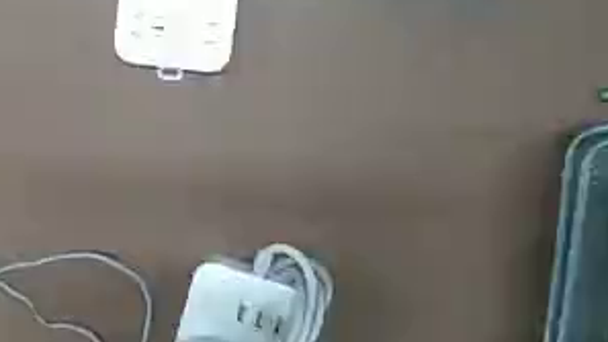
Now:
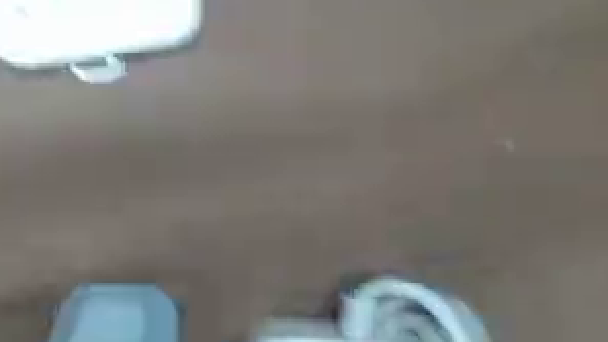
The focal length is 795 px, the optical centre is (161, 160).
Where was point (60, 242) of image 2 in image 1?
[125, 164]
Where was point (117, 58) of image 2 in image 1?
[182, 71]
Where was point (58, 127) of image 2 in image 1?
[141, 102]
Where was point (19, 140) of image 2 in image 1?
[119, 102]
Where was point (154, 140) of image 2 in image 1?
[191, 123]
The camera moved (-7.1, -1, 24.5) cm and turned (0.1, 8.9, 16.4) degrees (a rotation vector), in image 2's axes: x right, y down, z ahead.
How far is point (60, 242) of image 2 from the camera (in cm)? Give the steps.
In image 1: (125, 164)
Lens distortion: small
Corrected for the turn = (125, 164) rotated by (-0.1, -8.9, -16.4) degrees = (4, 193)
Shift in x = 4 - 60 = -56 px
Pixels from centre = 4 - 161 = -157 px
Depth = (focal length * move right - pixels from centre * move ahead) / shift = (795 * (-7.1) - (-157) * 24.5) / (-56) = (-5644.5 - (-3846.5)) / (-56) = -1798 / (-56) = 32.1 cm
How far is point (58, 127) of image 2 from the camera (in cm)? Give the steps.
In image 1: (141, 102)
Lens distortion: small
Corrected for the turn = (141, 102) rotated by (-0.1, -8.9, -16.4) degrees = (2, 128)
Shift in x = 2 - 58 = -56 px
Pixels from centre = 2 - 161 = -159 px
Depth = (focal length * move right - pixels from centre * move ahead) / shift = (795 * (-7.1) - (-159) * 24.5) / (-56) = (-5644.5 - (-3895.5)) / (-56) = -1749 / (-56) = 31.2 cm
